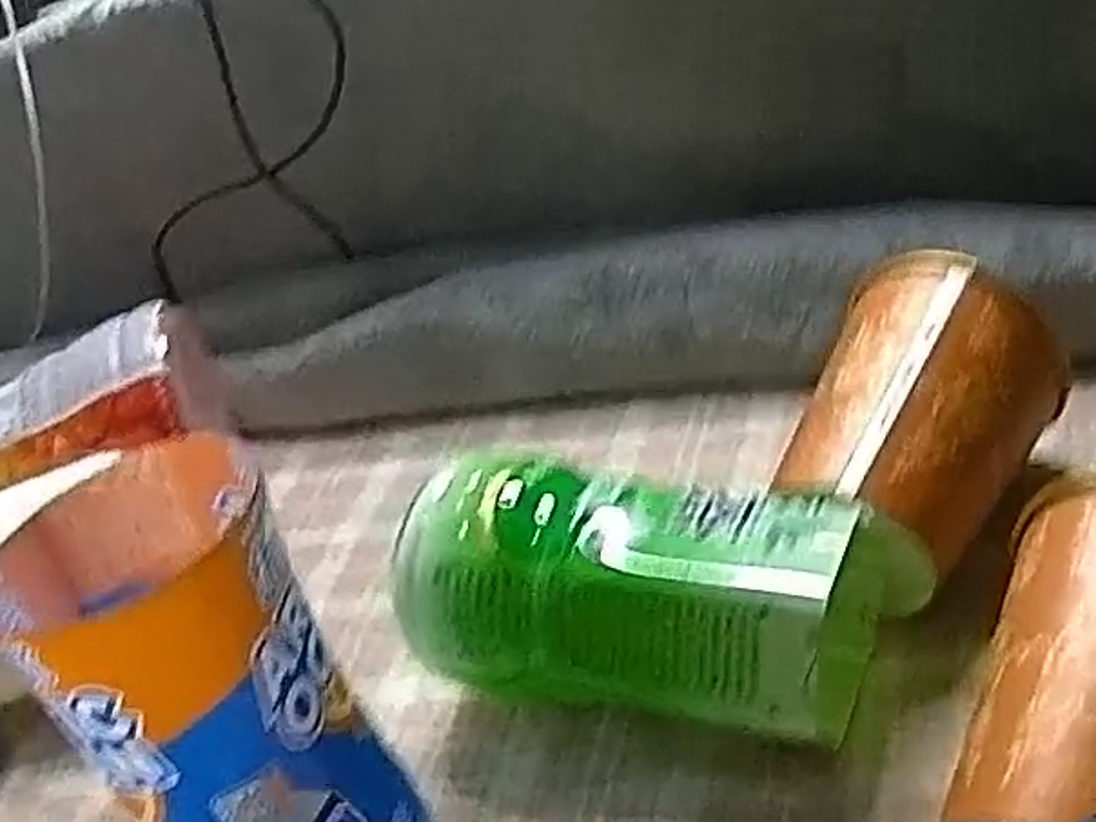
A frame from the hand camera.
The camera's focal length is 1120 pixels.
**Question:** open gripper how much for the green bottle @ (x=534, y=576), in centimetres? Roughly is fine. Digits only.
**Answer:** 5

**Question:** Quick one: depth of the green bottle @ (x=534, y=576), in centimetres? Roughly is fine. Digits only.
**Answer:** 27

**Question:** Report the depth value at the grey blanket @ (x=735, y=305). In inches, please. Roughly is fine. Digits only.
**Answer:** 16

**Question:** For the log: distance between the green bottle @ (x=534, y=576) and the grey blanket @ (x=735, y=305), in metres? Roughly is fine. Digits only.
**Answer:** 0.16

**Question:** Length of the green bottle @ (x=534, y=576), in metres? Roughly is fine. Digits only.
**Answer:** 0.12

